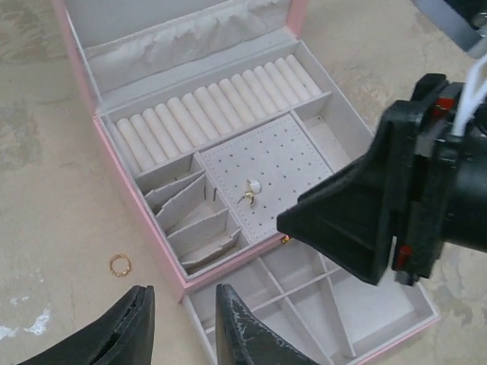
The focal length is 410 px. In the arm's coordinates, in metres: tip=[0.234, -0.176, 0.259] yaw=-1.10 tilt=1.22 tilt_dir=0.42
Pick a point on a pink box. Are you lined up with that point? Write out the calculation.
Pink box: pixel (225, 117)
Where the gripper would land if lowered vertically: (161, 352)
Error right in the picture ≈ 0.050 m
Error up in the picture ≈ 0.210 m
Picture right, in the arm's axes = (cos(yaw), sin(yaw)) = (cos(-1.10), sin(-1.10)) = (0.454, -0.891)
Picture up, in the arm's axes = (-sin(yaw), cos(yaw)) = (0.891, 0.454)
Move = error right × picture right + error up × picture up = 0.050 × (0.454, -0.891) + 0.210 × (0.891, 0.454) = (0.210, 0.051) m
Target = tip + move = (0.234, -0.176) + (0.210, 0.051) = (0.444, -0.125) m
Length of the move = √(0.210² + 0.051²) = 0.216 m
Lined up (within 0.02 m)? 0.216 ≥ 0.02, so no
